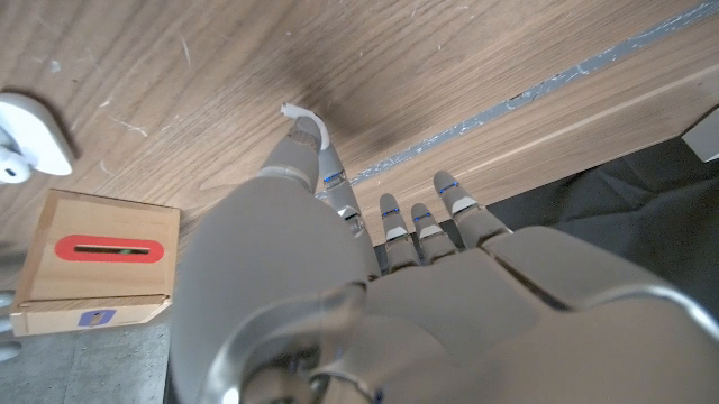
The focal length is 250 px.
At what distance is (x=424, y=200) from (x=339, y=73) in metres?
0.24

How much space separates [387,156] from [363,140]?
3.8 cm

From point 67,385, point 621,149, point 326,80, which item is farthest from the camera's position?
point 67,385

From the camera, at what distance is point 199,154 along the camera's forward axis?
0.20 meters

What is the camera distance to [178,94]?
153 millimetres

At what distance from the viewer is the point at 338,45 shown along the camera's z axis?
0.483ft

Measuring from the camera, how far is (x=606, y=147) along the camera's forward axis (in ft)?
1.13

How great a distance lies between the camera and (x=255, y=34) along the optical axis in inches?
5.24

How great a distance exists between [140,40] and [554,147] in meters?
0.40

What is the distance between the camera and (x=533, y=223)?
43.5 cm

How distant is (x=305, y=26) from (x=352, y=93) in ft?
0.17

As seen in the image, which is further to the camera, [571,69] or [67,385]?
[67,385]

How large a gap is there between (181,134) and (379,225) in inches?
11.85

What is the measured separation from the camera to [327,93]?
0.17 m

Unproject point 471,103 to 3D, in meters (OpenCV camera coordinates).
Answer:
(0.100, -0.083, 0.213)

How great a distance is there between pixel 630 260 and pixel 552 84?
1.041 feet

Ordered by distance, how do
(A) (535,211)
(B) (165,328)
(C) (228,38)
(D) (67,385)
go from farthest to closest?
(B) (165,328) > (D) (67,385) > (A) (535,211) > (C) (228,38)

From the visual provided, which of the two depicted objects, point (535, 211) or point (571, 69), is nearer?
point (571, 69)

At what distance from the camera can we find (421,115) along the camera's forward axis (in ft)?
0.69

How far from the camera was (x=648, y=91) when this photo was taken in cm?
25.1

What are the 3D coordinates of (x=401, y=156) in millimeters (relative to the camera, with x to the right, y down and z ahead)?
(49, -50, 259)

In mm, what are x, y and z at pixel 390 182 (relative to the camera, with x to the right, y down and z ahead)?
(44, -29, 303)

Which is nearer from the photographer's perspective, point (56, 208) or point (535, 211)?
point (56, 208)
